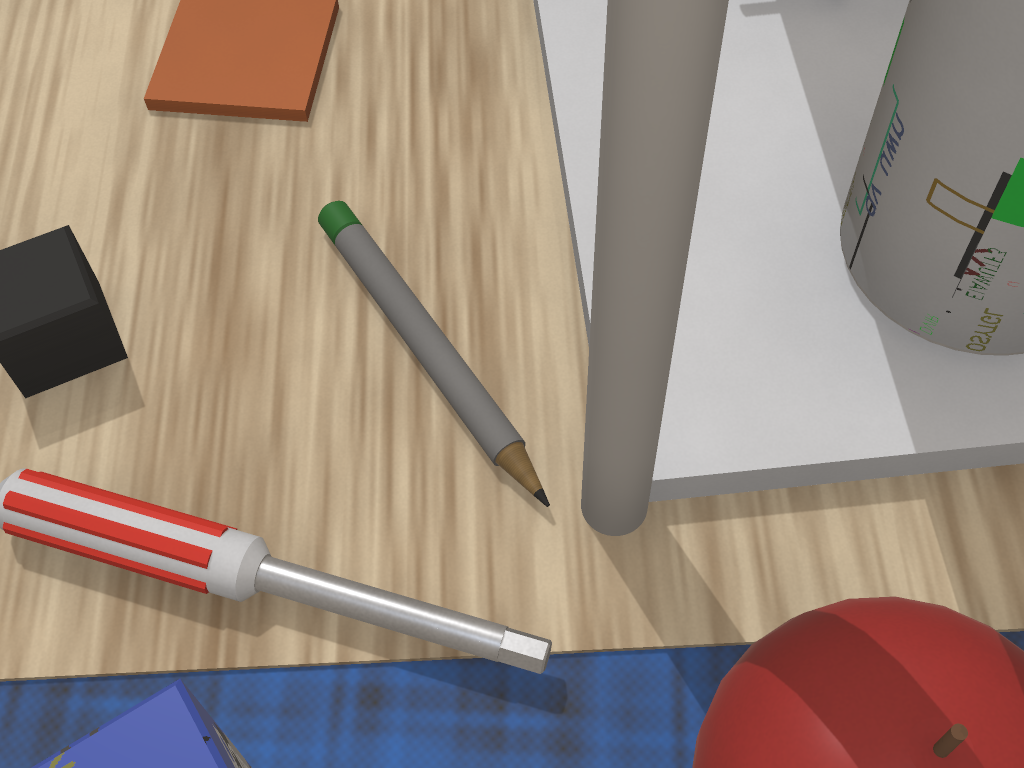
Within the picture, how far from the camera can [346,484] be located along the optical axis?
294 millimetres

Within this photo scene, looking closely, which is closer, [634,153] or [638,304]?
[634,153]

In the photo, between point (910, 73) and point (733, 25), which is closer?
point (910, 73)

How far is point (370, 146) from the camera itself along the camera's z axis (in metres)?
0.349

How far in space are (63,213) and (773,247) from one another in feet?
0.629

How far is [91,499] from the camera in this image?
0.277 metres

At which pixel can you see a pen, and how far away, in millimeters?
[431, 346], 303 millimeters

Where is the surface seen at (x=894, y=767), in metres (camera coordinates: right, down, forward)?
(0.060, 0.060, 0.194)

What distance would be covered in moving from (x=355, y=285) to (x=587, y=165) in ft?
0.228

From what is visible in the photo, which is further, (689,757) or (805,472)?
(805,472)

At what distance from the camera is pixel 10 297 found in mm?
292

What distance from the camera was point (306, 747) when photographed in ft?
0.864

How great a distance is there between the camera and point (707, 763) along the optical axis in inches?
8.53

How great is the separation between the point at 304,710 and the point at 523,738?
48 mm

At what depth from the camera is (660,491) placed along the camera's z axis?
0.285 m

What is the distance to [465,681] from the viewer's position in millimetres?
270

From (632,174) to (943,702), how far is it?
99 millimetres

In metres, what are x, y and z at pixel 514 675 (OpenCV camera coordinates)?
(0.001, 0.064, 0.270)
